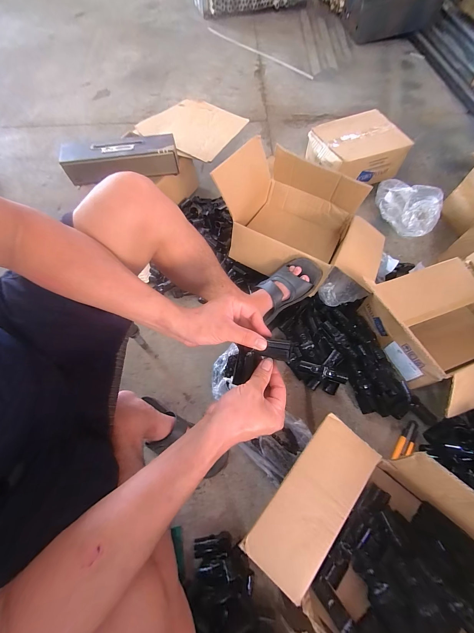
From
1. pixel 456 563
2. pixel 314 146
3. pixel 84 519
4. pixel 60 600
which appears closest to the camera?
pixel 60 600

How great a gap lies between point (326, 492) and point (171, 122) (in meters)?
1.35

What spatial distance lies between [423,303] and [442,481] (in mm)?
447

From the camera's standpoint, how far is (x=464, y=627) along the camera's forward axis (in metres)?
0.43

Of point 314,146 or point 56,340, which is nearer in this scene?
point 56,340

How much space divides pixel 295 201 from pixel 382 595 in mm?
1025

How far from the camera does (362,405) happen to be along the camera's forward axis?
0.67 metres

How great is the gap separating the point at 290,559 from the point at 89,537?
0.39 metres

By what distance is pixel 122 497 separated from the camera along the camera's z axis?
26.3 centimetres

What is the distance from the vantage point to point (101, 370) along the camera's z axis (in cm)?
44.5

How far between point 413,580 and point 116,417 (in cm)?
67.5

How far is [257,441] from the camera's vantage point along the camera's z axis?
2.030ft

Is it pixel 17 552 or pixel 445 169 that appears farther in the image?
pixel 445 169

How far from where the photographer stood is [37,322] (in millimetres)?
389

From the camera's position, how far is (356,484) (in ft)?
1.60

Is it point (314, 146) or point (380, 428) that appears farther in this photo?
point (314, 146)

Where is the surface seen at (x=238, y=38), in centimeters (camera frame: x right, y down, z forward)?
(1.3, -202.4, 174.1)

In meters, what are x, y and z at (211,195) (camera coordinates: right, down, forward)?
(-0.110, -0.516, 1.016)

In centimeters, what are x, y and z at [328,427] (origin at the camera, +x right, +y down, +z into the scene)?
(19.6, 23.7, 51.2)

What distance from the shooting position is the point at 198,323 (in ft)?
1.12

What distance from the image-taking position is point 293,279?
0.67m

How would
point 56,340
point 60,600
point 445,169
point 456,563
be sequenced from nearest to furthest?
point 60,600 < point 56,340 < point 456,563 < point 445,169

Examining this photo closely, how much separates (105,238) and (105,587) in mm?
400
